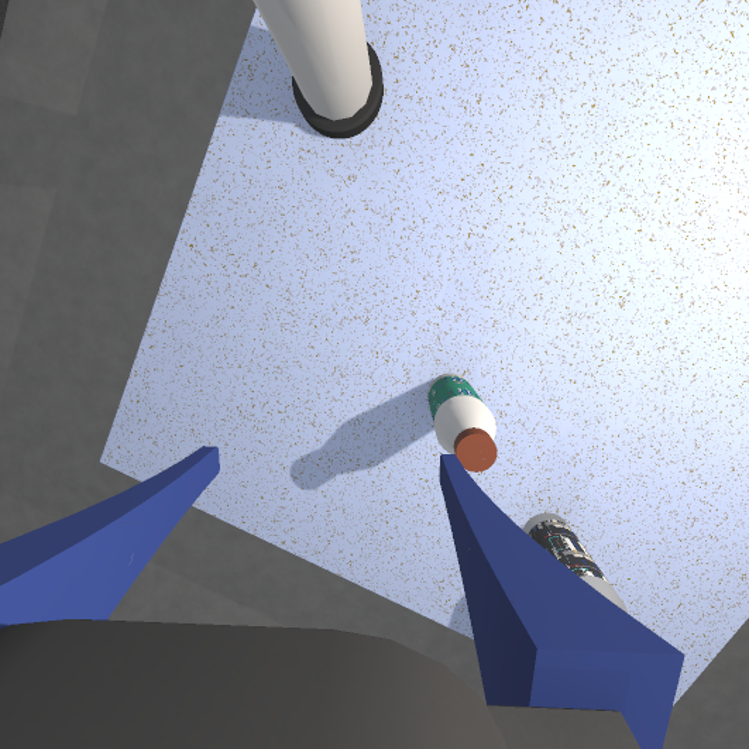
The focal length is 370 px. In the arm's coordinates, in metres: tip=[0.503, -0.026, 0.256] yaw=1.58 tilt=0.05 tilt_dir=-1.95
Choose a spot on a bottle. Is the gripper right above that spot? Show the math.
Bottle: at (463, 422)
Going straight down, the gripper lands at: (379, 351)
Error right in the picture: about 0.077 m
Error up in the picture: about -0.034 m
Picture right, in the arm's axes = (cos(yaw), sin(yaw)) = (cos(1.58), sin(1.58)) = (-0.009, 1.000)
Picture up, in the arm's axes = (-sin(yaw), cos(yaw)) = (-1.000, -0.009)
Move = error right * picture right + error up * picture up = 0.077 * (-0.009, 1.000) + (-0.034) * (-1.000, -0.009) = (0.033, 0.077) m
Goal = tip + move = (0.503, -0.026) + (0.033, 0.077) = (0.536, 0.051) m
Distance to move = sqrt(0.033^2 + 0.077^2) = 0.084 m
Lined up (within 0.02 m)? 0.084 >= 0.02, so no
